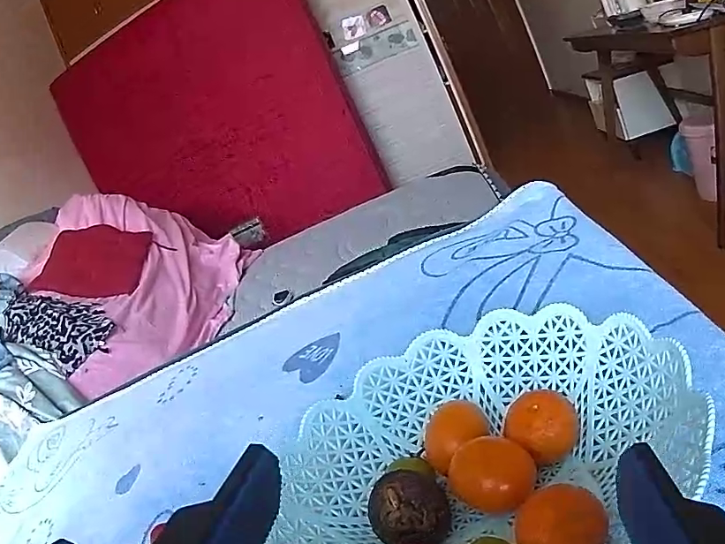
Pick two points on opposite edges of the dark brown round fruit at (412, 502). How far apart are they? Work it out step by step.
Actual span ≈ 4.0 cm
Opposite edges: (367, 508), (450, 498)
Span in the image = √((450 − 367)² + (508 − 498)²) = 84 px
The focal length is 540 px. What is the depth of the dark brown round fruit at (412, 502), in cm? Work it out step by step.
Distance = focal length × actual span / span in the image = 540 × 4.0 / 84 = 25.7 cm
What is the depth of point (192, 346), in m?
1.588
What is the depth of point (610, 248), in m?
0.436
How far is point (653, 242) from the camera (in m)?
1.930
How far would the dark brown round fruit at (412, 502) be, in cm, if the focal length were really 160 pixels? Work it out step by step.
Distance = focal length × actual span / span in the image = 160 × 4.0 / 84 = 7.6 cm
